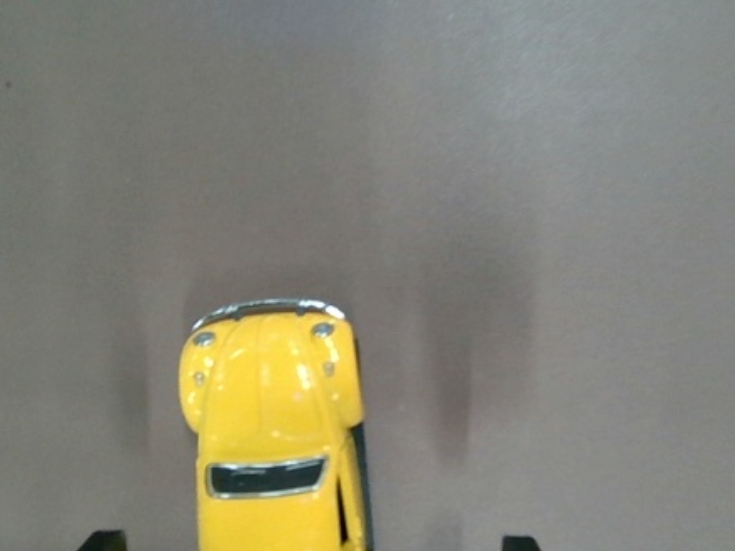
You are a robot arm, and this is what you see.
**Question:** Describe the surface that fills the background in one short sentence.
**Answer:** It is a plain, smooth, greyish-brown surface.

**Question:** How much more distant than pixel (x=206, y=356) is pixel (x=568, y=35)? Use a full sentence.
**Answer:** The offset in depth of pixel (x=568, y=35) relative to pixel (x=206, y=356) is 1.0 in.

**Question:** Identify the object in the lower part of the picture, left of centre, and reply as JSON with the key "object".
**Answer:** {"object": "yellow toy car"}

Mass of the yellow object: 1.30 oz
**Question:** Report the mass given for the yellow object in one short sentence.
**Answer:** The yellow object's mass is given as 1.30 oz.

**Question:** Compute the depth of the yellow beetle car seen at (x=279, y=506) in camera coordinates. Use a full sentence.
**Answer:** The distance between the lens and the yellow beetle car seen at (x=279, y=506) is 5.8 in.

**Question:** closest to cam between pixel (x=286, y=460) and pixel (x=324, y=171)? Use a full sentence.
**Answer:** For pixel (x=286, y=460) versus pixel (x=324, y=171), closer to the camera is pixel (x=286, y=460).

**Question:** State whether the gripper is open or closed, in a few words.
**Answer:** The gripper is open.

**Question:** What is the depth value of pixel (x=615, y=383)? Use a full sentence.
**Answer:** From the viewpoint of this photo, pixel (x=615, y=383) is 7.3 in away.

